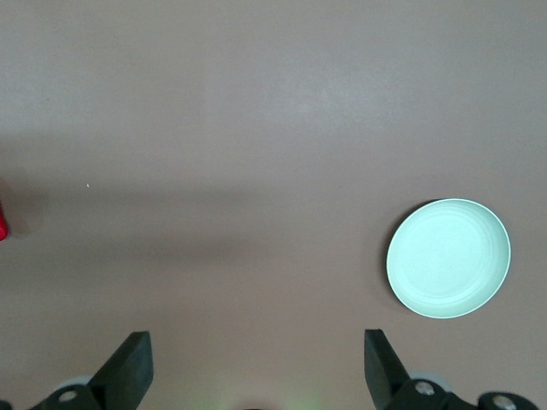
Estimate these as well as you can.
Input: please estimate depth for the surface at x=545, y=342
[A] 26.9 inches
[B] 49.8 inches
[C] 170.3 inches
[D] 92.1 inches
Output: [A] 26.9 inches
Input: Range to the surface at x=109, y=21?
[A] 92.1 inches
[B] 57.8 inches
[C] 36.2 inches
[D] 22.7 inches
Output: [D] 22.7 inches
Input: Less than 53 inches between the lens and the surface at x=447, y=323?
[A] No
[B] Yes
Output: [B] Yes
